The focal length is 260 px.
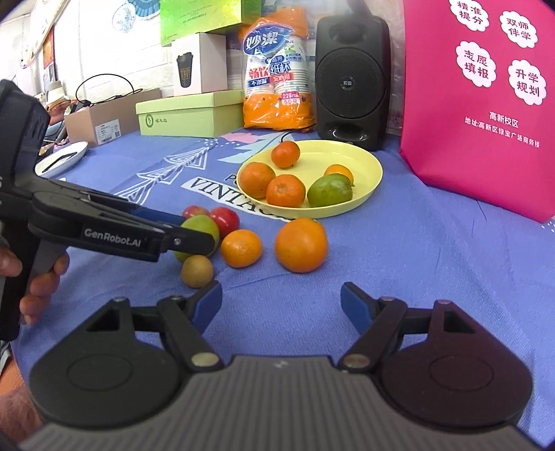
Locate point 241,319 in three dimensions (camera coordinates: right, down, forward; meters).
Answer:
(-0.026, 0.068, 0.169)

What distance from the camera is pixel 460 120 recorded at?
25.5 cm

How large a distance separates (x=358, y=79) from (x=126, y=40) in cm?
86.9

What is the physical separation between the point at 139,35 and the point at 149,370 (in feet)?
3.232

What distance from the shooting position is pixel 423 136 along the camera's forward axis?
0.902 feet

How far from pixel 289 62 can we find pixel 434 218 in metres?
0.390

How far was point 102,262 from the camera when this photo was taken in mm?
217

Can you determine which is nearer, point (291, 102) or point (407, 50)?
point (407, 50)

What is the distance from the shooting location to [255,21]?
424 mm

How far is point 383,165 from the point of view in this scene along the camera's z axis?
34.4 cm

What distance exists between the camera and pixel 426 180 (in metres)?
0.295

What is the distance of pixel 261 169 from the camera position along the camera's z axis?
29.0 centimetres

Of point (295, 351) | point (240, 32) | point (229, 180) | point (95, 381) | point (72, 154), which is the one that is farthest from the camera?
point (72, 154)

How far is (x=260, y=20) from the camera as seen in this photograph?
408mm

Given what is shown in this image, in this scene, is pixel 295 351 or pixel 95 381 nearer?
pixel 95 381

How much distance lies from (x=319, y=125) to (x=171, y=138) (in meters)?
0.331

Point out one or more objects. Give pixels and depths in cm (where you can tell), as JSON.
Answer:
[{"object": "yellow plate", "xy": [364, 163], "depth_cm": 33.7}, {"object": "green mango", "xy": [201, 226]}, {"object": "brown kiwi", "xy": [197, 271], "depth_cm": 18.4}]

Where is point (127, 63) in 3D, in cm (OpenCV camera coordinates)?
(-56.4, -59.0, 69.9)
